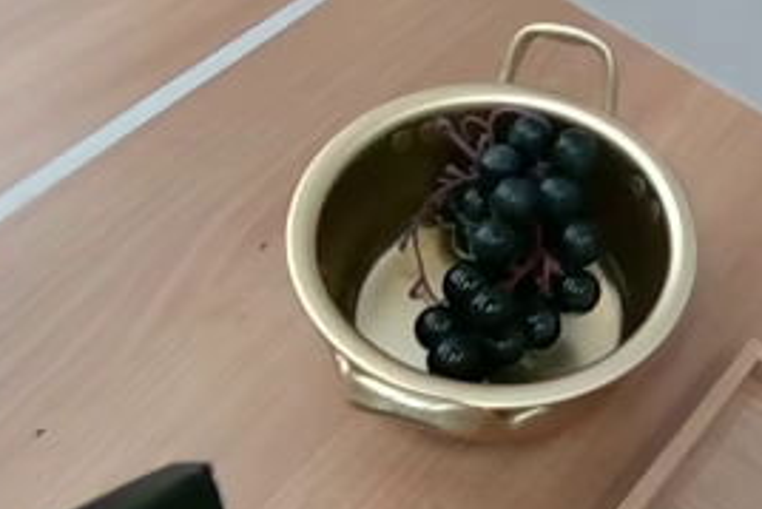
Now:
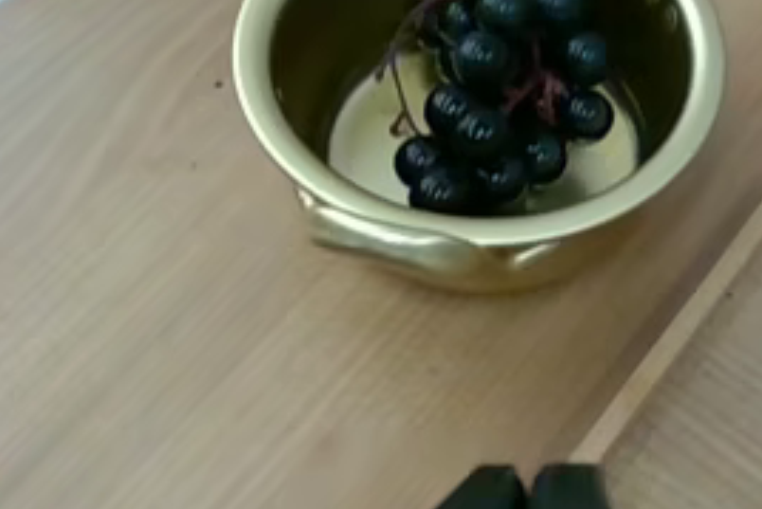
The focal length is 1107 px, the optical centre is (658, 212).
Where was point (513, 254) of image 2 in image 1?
[512, 415]
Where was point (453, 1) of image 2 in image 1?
[470, 187]
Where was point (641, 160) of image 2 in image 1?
[624, 335]
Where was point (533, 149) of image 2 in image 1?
[532, 319]
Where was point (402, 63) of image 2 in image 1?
[422, 235]
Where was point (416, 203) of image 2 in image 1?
[433, 367]
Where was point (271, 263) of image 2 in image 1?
[303, 407]
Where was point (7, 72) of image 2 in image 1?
[83, 229]
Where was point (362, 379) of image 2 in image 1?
out of view
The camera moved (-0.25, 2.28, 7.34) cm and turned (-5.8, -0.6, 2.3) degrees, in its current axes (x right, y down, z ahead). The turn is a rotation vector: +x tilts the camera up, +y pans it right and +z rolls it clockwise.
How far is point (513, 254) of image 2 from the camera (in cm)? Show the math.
In image 1: (512, 415)
Lens distortion: small
With the camera's turn undone = (512, 415) rotated by (5.8, 0.6, -2.3) degrees = (532, 306)
Parallax in y = 306 − 254 = 52 px
Pixels from centre = 306 − 212 = 94 px
Depth = (focal length × move down − pixels from centre × move ahead) ÷ parallax = (1107 × 2.28 − 94 × 7.34) ÷ 52 = (2523.96 − 689.96) ÷ 52 = 1834 ÷ 52 = 35.3 cm
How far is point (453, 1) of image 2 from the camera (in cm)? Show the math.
In image 1: (470, 187)
Lens distortion: small
With the camera's turn undone = (470, 187) rotated by (5.8, 0.6, -2.3) degrees = (478, 82)
Parallax in y = 82 − 1 = 81 px
Pixels from centre = 82 − 212 = -130 px
Depth = (focal length × move down − pixels from centre × move ahead) ÷ parallax = (1107 × 2.28 − (-130) × 7.34) ÷ 81 = (2523.96 − (-954.2)) ÷ 81 = 3478.16 ÷ 81 = 42.9 cm
